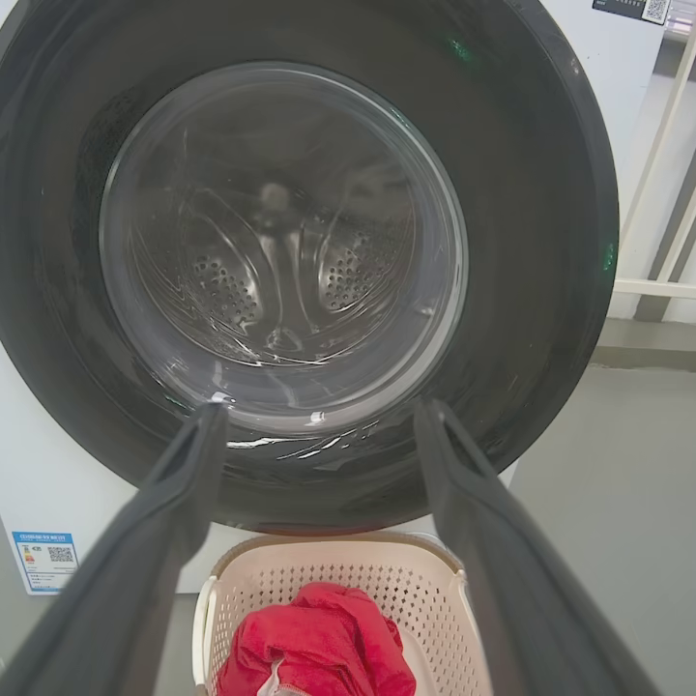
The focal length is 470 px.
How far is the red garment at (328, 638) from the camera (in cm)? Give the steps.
Real size ≈ 18.6 cm
Opposite edges: (233, 638), (400, 638)
Apparent size = 400 - 233 = 167 px
Distance = focal length × real size / apparent size = 470 × 18.6 / 167 = 52.3 cm
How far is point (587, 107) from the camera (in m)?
0.316
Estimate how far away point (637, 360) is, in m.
1.520
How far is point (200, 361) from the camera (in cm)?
49.5
